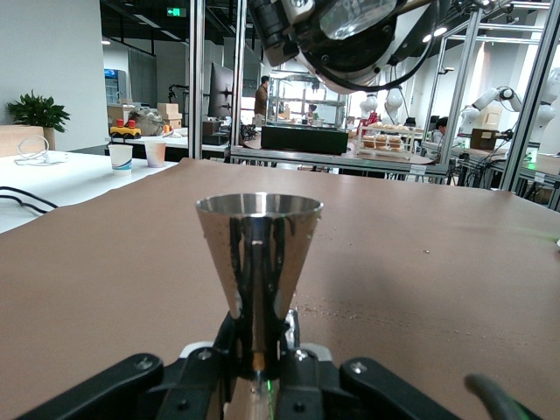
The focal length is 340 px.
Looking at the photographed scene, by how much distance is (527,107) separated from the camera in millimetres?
1141

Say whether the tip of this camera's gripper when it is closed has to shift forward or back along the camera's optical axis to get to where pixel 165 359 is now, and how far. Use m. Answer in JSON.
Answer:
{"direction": "forward", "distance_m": 0.129}

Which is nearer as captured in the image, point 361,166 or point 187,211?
point 187,211

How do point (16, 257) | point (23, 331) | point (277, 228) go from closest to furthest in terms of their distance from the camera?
1. point (277, 228)
2. point (23, 331)
3. point (16, 257)

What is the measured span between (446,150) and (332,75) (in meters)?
1.695

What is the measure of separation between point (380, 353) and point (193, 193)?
0.622m

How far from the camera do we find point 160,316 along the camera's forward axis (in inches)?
13.79

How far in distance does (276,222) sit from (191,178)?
0.949m

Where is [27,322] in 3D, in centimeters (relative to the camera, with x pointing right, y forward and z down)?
(-24.6, 32.4, 10.5)

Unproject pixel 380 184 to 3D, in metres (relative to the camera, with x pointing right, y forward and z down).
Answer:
(0.332, 1.156, -0.101)

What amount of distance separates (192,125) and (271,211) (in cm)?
120.0

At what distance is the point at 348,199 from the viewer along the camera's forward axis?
90.0cm

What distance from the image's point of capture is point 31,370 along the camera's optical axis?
10.57 inches

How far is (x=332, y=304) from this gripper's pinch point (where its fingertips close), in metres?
0.250

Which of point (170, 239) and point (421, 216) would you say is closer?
point (170, 239)

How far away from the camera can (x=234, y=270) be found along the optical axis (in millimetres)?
110

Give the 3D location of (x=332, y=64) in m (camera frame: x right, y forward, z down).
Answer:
(0.055, 0.371, -0.164)

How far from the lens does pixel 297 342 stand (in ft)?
0.436

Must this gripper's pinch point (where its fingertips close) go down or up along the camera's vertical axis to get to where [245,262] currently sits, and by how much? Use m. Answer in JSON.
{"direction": "up", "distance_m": 0.047}

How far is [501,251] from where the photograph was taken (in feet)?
2.026

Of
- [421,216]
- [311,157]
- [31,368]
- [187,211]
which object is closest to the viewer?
[31,368]

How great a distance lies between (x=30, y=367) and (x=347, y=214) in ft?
2.020

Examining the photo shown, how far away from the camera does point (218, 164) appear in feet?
4.068

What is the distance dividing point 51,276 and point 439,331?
0.457 metres

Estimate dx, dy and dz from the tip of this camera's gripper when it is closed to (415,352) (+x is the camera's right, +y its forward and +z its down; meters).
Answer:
(0.139, 0.164, 0.073)

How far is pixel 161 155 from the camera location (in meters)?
1.184

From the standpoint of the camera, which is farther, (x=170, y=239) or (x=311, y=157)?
(x=311, y=157)
